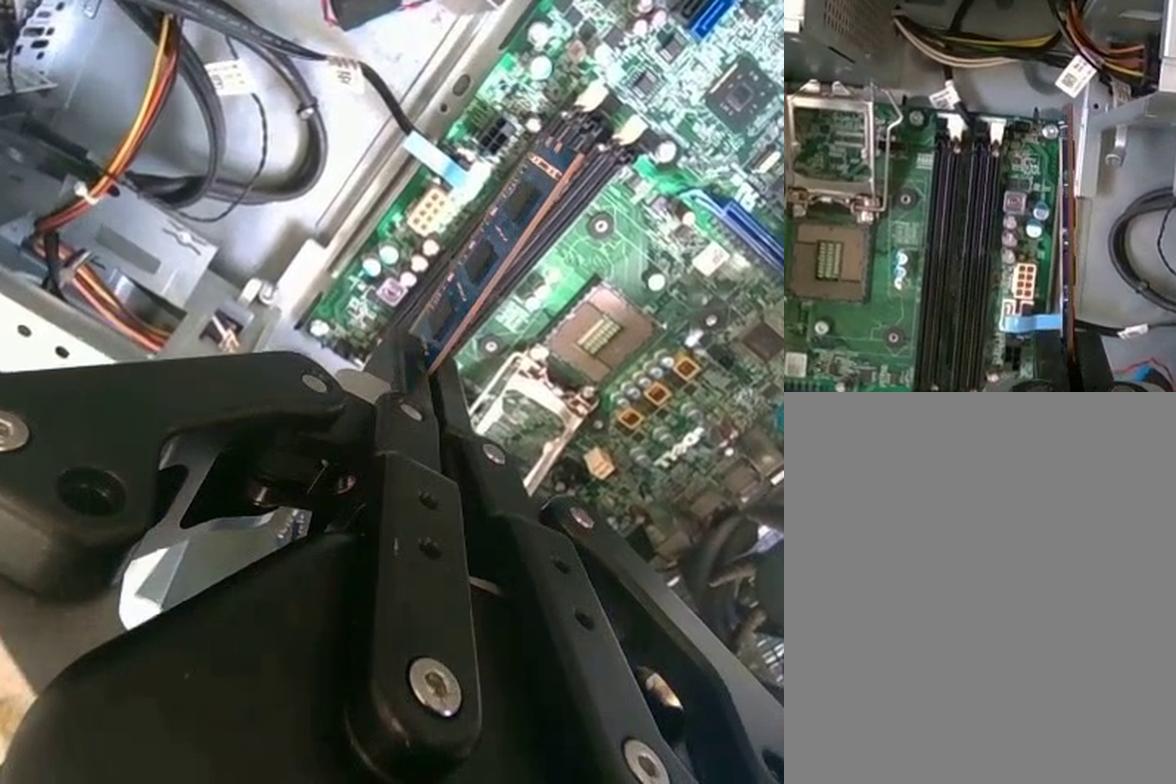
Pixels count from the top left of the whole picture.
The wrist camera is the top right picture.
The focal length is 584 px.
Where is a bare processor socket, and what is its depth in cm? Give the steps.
Location: (831, 249)
Opposite edges: (793, 259), (867, 264)
Apparent size = sqrt((867 - 793)**2 + (264 - 259)**2) = 74 px
Actual size ~ 3.9 cm
Distance from the camera = focal length * actual size / apparent size = 584 * 3.9 / 74 = 30.8 cm
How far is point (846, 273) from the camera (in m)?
0.309
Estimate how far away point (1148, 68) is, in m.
0.289
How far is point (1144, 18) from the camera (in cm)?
26.0
